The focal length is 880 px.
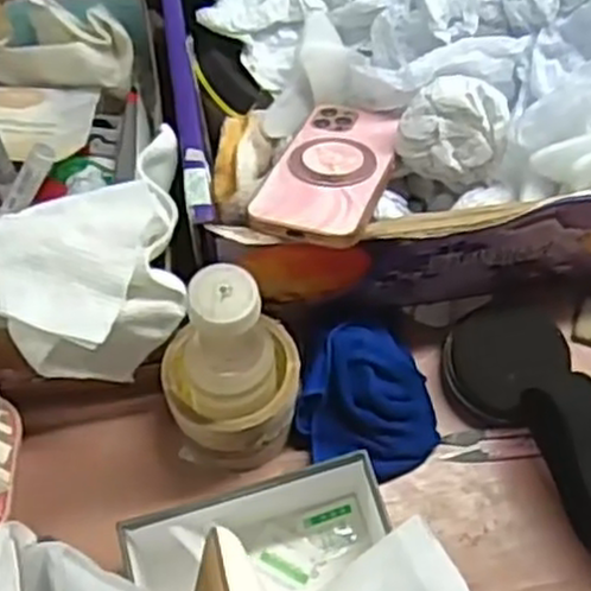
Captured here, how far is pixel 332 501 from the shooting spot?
610 mm

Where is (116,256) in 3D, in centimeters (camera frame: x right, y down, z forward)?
(-10.8, -2.3, 54.3)

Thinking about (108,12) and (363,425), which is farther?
(108,12)

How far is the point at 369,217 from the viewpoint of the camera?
0.562 metres

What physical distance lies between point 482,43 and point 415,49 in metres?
0.047

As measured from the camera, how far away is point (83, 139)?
661 mm

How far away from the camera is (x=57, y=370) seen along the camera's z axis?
576mm

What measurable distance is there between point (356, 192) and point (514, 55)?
0.509 feet

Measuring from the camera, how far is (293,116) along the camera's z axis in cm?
64.5

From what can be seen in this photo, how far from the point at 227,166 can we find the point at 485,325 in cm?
22.2

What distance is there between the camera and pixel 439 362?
2.168ft

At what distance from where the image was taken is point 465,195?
60.4 cm

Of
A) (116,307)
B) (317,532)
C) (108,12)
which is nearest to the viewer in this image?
(116,307)

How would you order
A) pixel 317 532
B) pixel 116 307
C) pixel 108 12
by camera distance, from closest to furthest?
1. pixel 116 307
2. pixel 317 532
3. pixel 108 12

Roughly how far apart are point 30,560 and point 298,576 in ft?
0.558

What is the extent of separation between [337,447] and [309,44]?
284 mm

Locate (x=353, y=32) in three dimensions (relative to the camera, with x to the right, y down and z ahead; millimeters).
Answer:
(42, -189, 640)

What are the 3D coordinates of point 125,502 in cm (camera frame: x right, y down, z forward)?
(-12.1, 14.7, 62.8)

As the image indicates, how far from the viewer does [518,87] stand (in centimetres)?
61.0

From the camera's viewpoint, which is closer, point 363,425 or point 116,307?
point 116,307

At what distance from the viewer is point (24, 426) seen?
24.16 inches

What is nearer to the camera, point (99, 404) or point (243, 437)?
point (243, 437)

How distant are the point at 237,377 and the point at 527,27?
0.307 m
